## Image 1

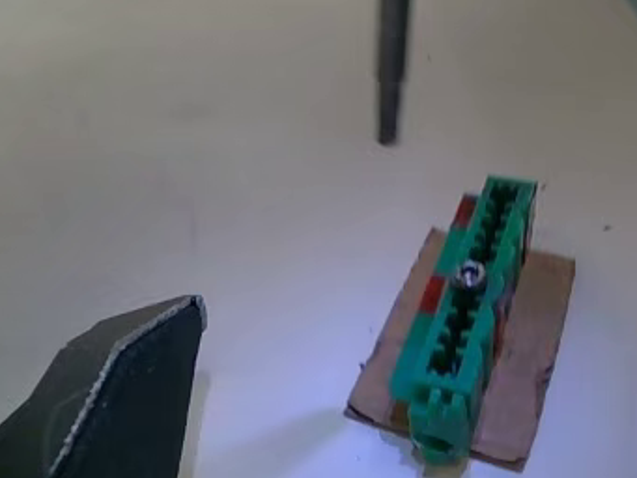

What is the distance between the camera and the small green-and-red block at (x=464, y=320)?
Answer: 10.8 cm
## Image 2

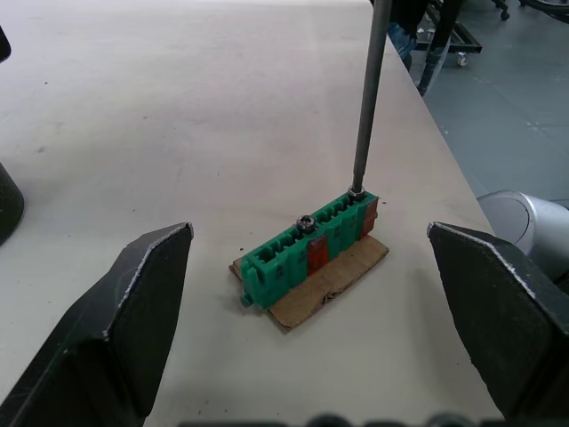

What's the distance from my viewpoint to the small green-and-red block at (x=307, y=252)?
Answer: 9.4 cm
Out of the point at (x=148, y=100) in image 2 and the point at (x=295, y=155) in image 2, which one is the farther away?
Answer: the point at (x=148, y=100) in image 2
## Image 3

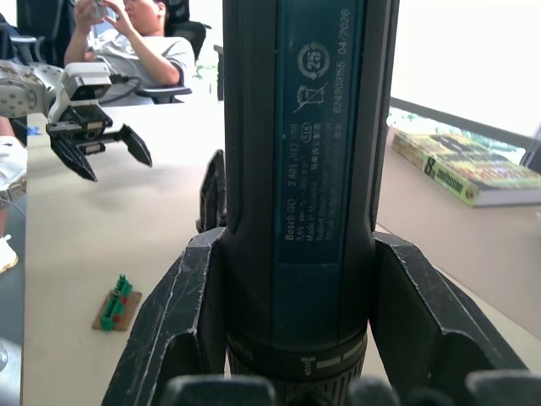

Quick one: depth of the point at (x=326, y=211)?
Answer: 6.7 cm
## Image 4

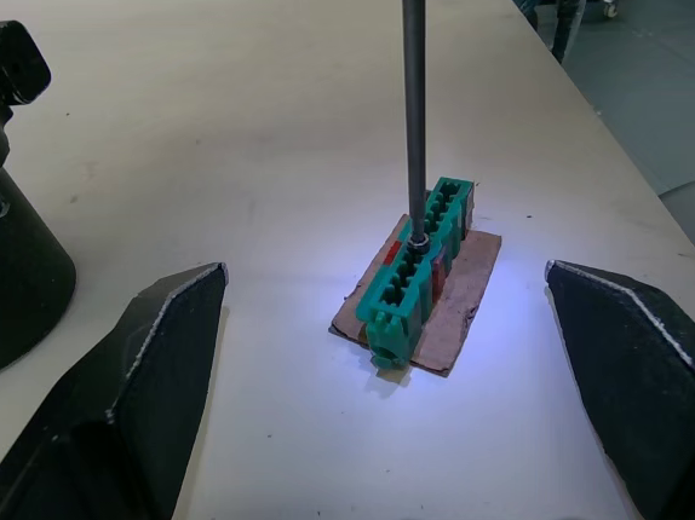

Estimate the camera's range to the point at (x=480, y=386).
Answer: 9.4 cm
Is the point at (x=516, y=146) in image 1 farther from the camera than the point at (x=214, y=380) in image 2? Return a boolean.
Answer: true
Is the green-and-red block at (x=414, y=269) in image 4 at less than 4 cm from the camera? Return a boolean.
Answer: false
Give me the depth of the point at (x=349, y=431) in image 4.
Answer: 9.1 cm
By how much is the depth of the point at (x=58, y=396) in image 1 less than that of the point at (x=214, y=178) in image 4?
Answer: 7.5 cm
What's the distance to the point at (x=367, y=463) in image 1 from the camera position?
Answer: 10.5 cm
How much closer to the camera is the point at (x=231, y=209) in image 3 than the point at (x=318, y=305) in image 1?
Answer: 5.3 cm
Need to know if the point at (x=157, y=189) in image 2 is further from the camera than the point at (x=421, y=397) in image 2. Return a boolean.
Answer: true
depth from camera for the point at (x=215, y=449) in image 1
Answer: 10.9 cm
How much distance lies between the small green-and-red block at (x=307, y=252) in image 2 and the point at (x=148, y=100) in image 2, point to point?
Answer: 12.3 cm
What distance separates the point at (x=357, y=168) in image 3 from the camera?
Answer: 6.5 cm
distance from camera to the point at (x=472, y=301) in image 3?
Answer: 6.1 cm
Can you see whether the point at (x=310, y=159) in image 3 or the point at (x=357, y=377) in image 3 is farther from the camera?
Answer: the point at (x=357, y=377) in image 3
